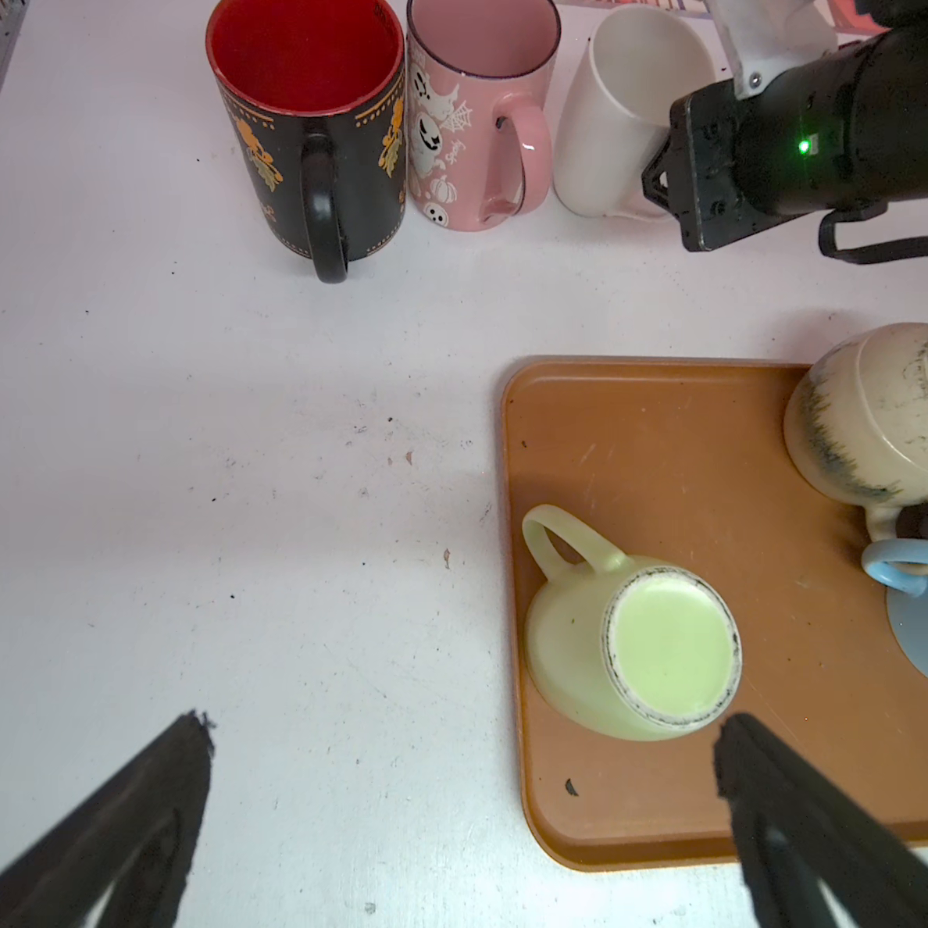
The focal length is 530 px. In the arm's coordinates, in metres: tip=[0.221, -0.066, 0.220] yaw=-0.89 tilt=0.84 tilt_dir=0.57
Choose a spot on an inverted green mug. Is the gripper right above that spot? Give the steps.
Inverted green mug: pixel (627, 639)
Where the gripper would land: (413, 693)
Error right in the picture ≈ 0.079 m
Error up in the picture ≈ 0.023 m
Picture right, in the arm's axes = (cos(yaw), sin(yaw)) = (cos(-0.89), sin(-0.89)) = (0.629, -0.777)
Picture up, in the arm's axes = (-sin(yaw), cos(yaw)) = (0.777, 0.629)
Move = error right × picture right + error up × picture up = 0.079 × (0.629, -0.777) + 0.023 × (0.777, 0.629) = (0.068, -0.047) m
Target = tip + move = (0.221, -0.066) + (0.068, -0.047) = (0.289, -0.113) m
Length of the move = √(0.068² + (-0.047)²) = 0.083 m
Lined up (within 0.02 m)? 0.083 ≥ 0.02, so no
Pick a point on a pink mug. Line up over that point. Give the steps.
Pink mug: pixel (472, 112)
Where the gripper would land: (413, 693)
Error right in the picture ≈ 0.019 m
Error up in the picture ≈ 0.282 m
Picture right, in the arm's axes = (cos(yaw), sin(yaw)) = (cos(-0.89), sin(-0.89)) = (0.629, -0.777)
Picture up, in the arm's axes = (-sin(yaw), cos(yaw)) = (0.777, 0.629)
Move = error right × picture right + error up × picture up = 0.019 × (0.629, -0.777) + 0.282 × (0.777, 0.629) = (0.231, 0.163) m
Target = tip + move = (0.221, -0.066) + (0.231, 0.163) = (0.452, 0.097) m
Length of the move = √(0.231² + 0.163²) = 0.283 m
Lined up already (within 0.02 m)? 0.283 ≥ 0.02, so no
